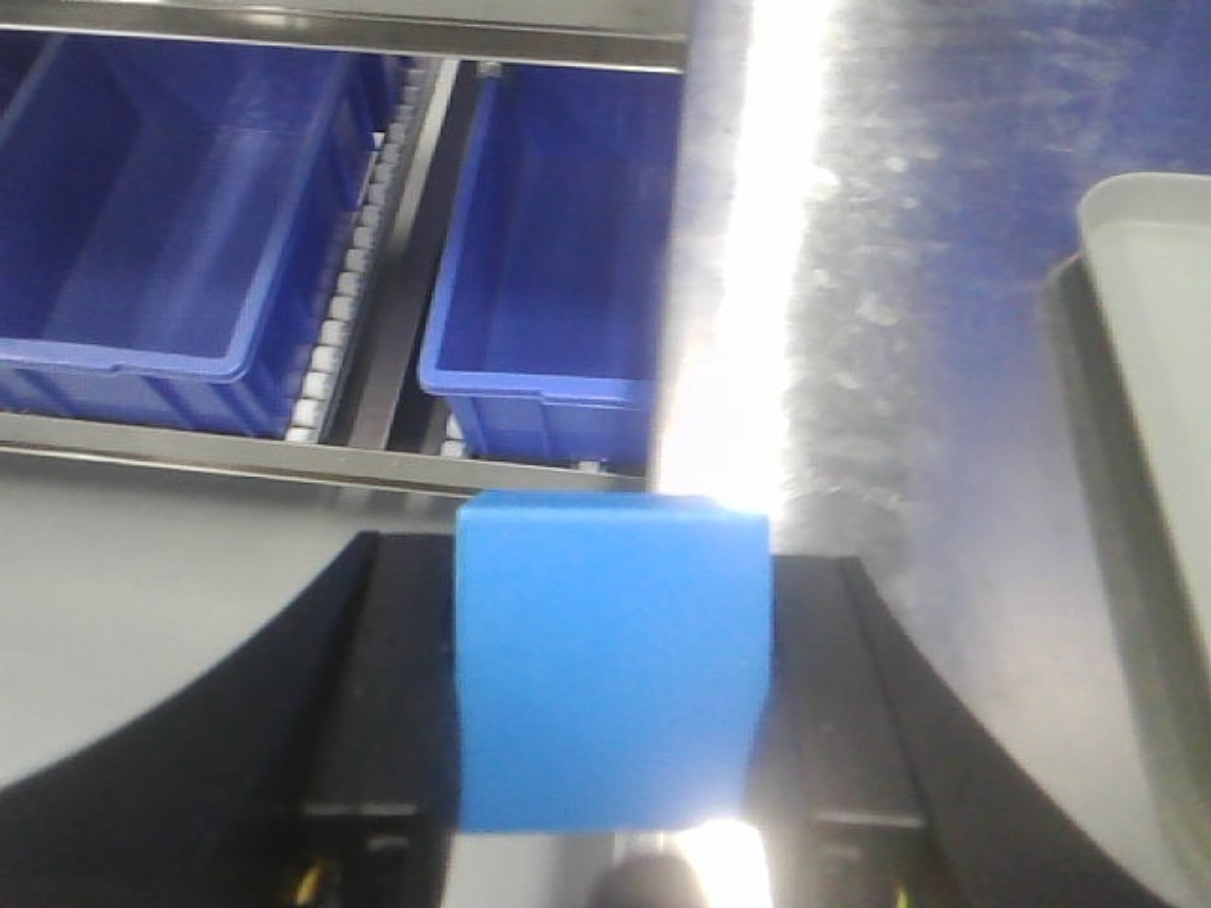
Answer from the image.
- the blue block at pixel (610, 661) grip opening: 33 mm
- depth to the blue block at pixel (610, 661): 100 mm
